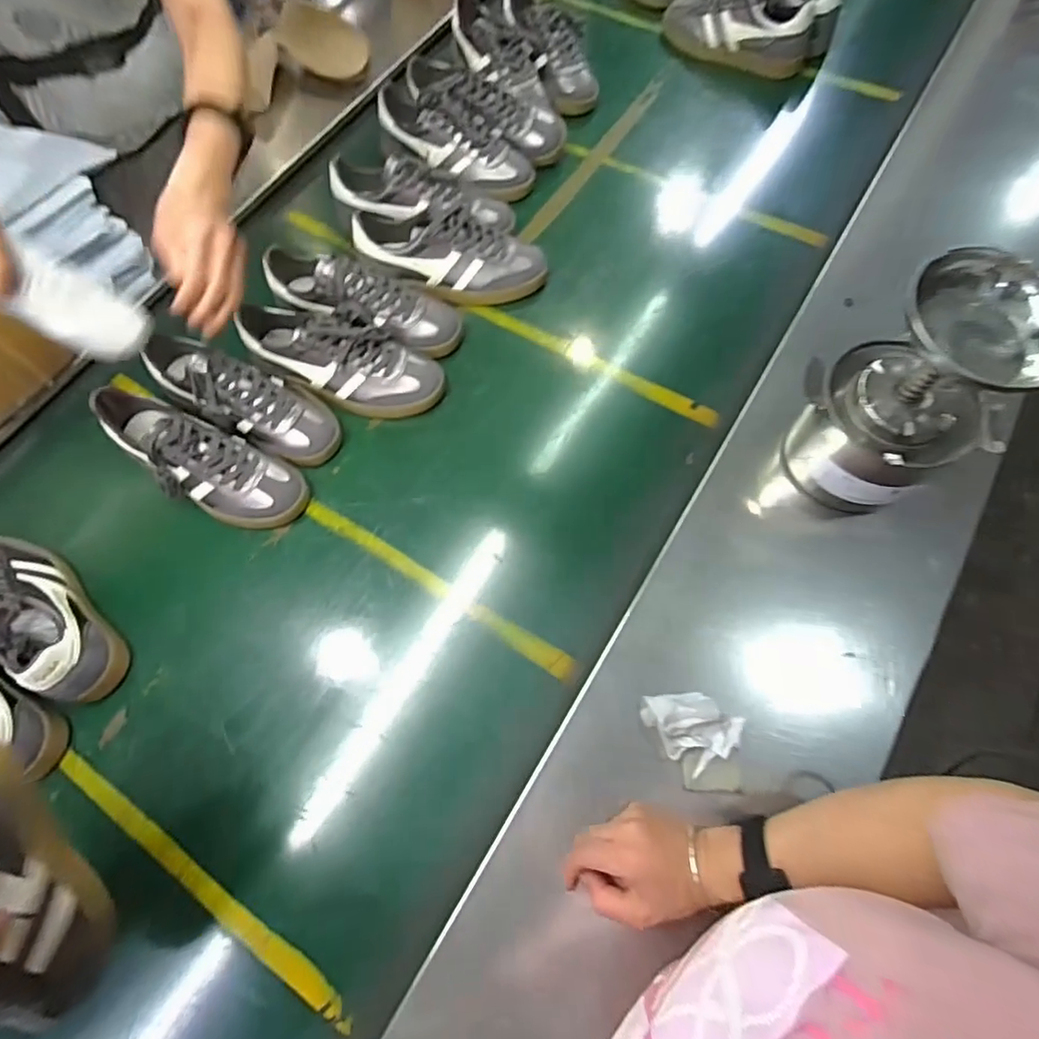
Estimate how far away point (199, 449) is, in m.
0.608
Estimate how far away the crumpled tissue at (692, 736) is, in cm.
51.9
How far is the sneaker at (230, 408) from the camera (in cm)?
67.8
